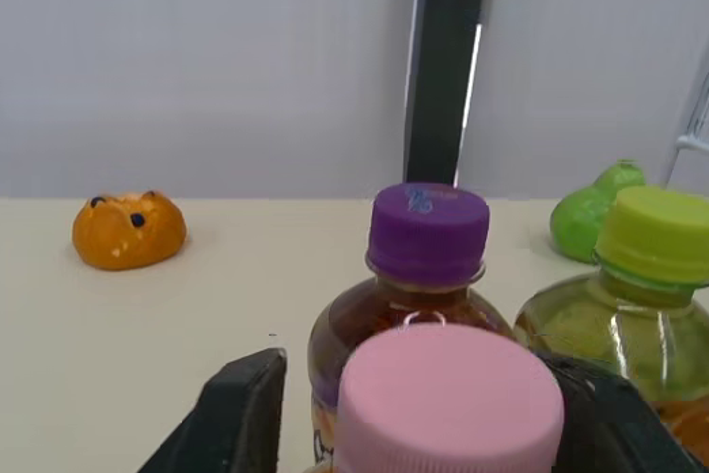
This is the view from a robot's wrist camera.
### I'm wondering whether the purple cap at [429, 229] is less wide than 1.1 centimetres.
nope

